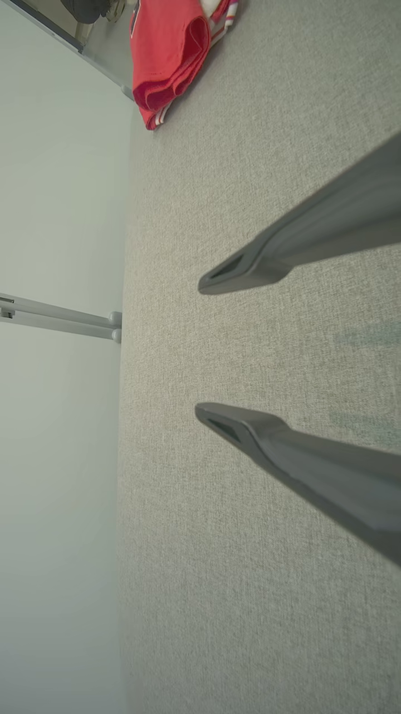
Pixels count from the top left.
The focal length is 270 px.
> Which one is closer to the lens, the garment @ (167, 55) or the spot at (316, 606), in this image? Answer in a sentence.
Looking at the garment @ (167, 55) and the spot at (316, 606), the camera sits closer to the spot at (316, 606).
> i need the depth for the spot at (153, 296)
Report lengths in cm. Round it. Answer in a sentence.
From where the picture was taken, the spot at (153, 296) is about 31 centimetres away.
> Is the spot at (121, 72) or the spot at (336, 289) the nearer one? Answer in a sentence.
Measured from the camera, the closer of the spot at (121, 72) and the spot at (336, 289) is the spot at (336, 289).
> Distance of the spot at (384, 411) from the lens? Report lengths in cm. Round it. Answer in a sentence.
The spot at (384, 411) has a depth from the camera of 14 centimetres.
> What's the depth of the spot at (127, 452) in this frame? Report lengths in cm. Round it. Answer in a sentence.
From where the picture was taken, the spot at (127, 452) is about 33 centimetres away.
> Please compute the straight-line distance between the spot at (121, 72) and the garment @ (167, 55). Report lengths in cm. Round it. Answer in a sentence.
Between the spot at (121, 72) and the garment @ (167, 55), the distance is 98 centimetres.
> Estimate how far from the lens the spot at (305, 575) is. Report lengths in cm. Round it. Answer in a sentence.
Measured from the camera, the spot at (305, 575) is 15 centimetres away.
